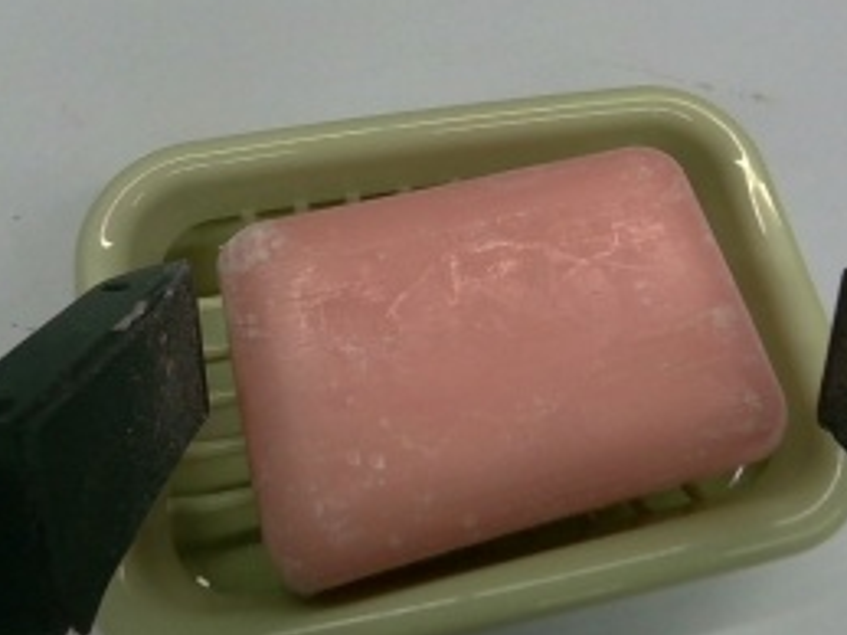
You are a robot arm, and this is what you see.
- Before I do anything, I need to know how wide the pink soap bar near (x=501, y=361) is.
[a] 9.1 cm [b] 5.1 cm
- b
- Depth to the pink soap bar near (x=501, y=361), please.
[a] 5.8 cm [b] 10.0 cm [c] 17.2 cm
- b
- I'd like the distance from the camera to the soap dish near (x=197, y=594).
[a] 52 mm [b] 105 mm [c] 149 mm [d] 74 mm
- b
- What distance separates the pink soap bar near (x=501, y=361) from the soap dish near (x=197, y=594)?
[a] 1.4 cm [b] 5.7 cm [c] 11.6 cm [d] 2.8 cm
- b
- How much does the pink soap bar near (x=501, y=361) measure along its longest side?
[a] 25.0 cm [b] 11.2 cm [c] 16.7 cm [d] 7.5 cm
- d
